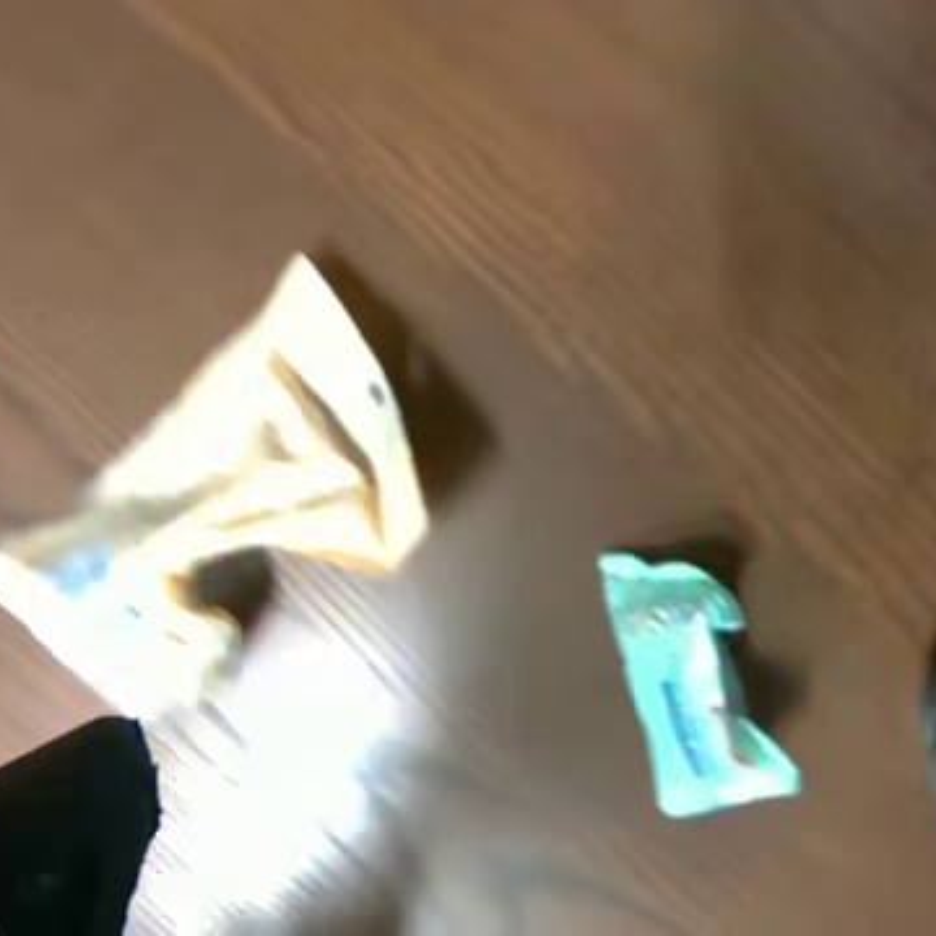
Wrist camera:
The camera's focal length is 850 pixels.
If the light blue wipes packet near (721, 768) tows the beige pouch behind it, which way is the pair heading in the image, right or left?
right
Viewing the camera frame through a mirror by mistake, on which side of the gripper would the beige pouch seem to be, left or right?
right
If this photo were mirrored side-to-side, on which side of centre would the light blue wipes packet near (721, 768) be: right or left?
left
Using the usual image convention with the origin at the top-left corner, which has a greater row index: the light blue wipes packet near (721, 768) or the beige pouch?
the light blue wipes packet
